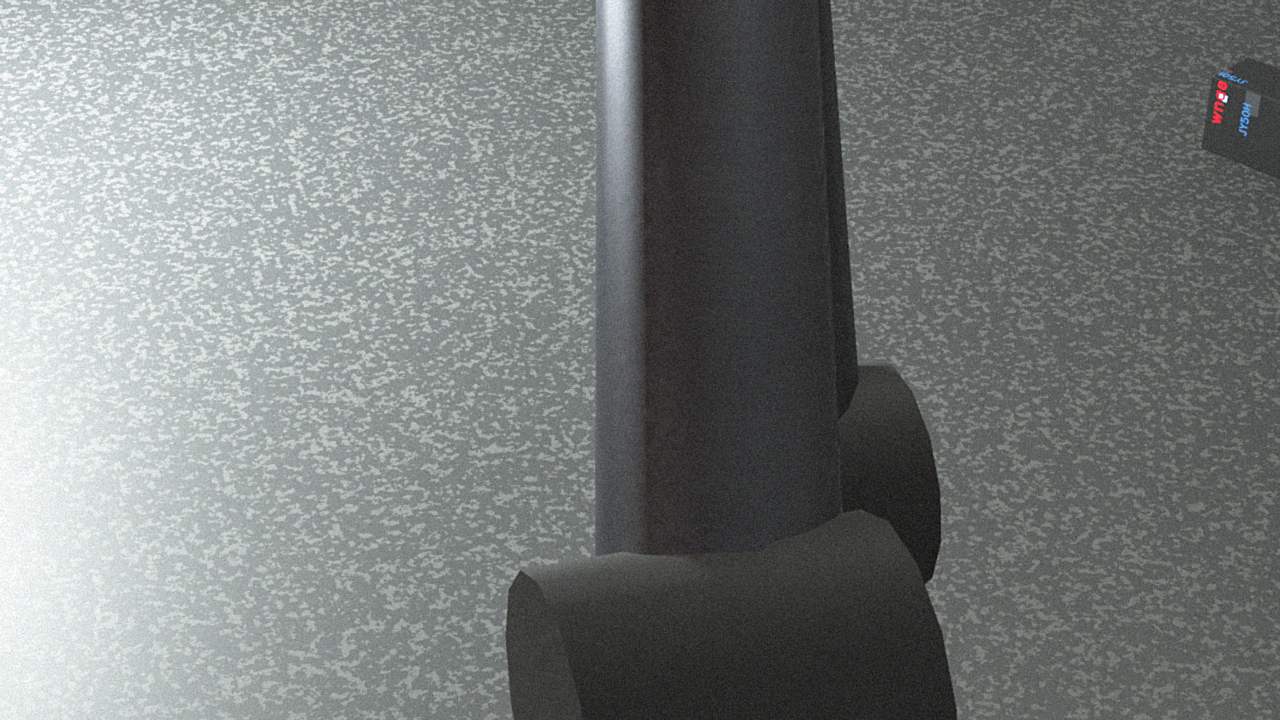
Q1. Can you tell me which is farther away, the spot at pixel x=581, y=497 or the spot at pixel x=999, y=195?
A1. The spot at pixel x=999, y=195.

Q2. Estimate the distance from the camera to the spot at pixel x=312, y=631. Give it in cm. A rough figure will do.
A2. 96 centimeters.

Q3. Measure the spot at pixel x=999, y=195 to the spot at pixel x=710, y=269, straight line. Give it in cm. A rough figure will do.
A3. 70 centimeters.

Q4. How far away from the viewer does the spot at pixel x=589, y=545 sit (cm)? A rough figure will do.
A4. 101 centimeters.

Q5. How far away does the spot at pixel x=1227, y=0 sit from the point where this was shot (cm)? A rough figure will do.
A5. 146 centimeters.

